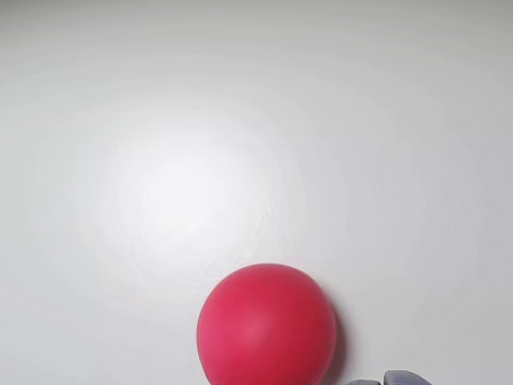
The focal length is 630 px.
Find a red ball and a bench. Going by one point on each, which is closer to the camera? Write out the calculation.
Red ball: at (268, 335), depth ≈ 23.4 cm
Bench: at (160, 138), depth ≈ 30.4 cm
Comparison: 23.4 < 30.4
Answer: red ball
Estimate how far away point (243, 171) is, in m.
0.303
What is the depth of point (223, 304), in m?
0.240
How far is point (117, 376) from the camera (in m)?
0.291
